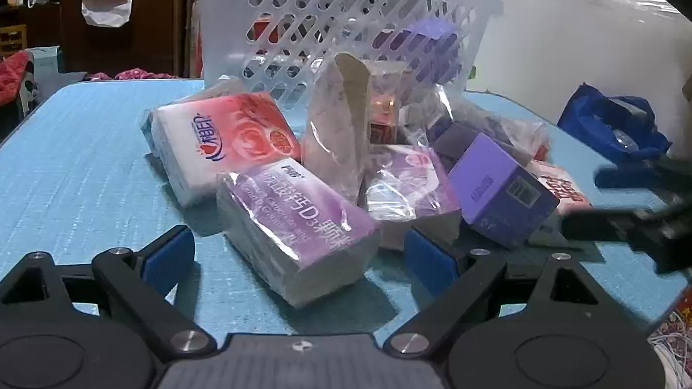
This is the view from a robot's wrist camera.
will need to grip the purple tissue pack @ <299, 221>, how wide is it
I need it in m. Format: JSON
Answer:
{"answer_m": 0.044}
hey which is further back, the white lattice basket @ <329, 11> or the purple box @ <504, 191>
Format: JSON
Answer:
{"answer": "white lattice basket"}
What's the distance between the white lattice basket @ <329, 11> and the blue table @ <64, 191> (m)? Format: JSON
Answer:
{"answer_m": 0.211}
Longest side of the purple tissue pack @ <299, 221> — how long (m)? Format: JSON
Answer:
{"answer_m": 0.066}
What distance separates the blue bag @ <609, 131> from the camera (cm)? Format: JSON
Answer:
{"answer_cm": 53.2}
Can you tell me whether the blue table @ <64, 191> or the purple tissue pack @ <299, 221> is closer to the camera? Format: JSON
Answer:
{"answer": "purple tissue pack"}
